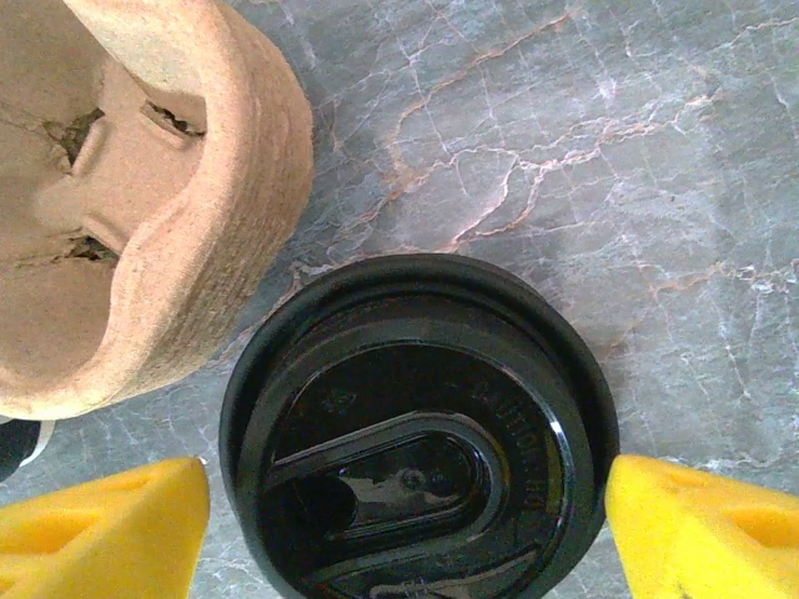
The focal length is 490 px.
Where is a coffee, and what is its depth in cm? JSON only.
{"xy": [420, 438], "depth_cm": 9.6}
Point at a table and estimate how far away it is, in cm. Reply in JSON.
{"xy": [699, 150], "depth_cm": 13.6}
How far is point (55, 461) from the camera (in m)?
0.193
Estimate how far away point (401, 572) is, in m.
0.099
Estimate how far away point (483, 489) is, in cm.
9.7
